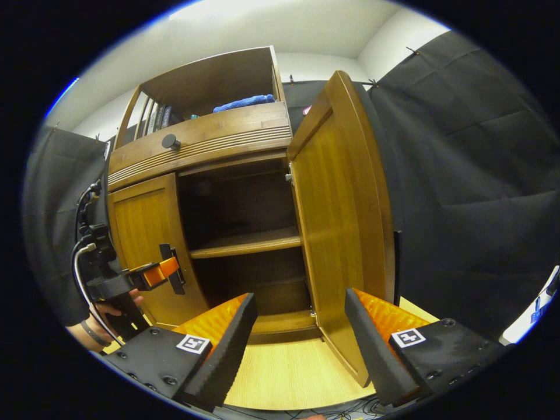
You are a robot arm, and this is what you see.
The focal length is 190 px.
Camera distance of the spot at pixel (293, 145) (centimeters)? 33 cm
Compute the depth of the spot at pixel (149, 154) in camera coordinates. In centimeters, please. 40 cm
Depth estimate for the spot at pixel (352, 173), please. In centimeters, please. 15 cm
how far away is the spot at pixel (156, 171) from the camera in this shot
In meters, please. 0.39 m
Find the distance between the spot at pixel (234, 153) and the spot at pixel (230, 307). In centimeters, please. 37 cm
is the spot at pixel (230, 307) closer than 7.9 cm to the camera No
